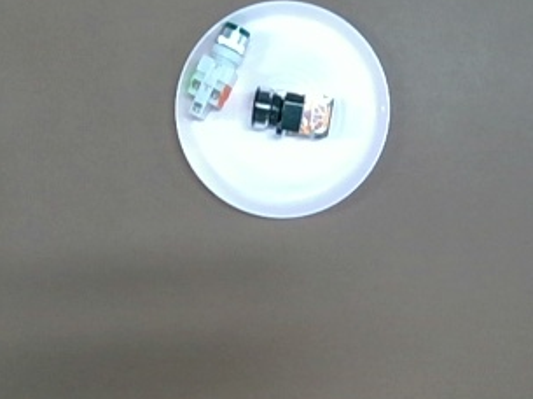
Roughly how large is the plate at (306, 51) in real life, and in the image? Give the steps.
Actual size ~ 18.6 cm
Edge pixels: (282, 0), (282, 217)
Size in pixels = 217 - 0 = 217 px
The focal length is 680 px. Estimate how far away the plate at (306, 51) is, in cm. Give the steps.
Distance from the camera = focal length * actual size / size in pixels = 680 * 18.6 / 217 = 58.3 cm
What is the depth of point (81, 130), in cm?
60.6
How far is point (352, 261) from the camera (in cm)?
60.9
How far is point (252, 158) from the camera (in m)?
0.60
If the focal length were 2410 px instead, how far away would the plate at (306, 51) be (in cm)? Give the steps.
Distance from the camera = focal length * actual size / size in pixels = 2410 * 18.6 / 217 = 206.6 cm
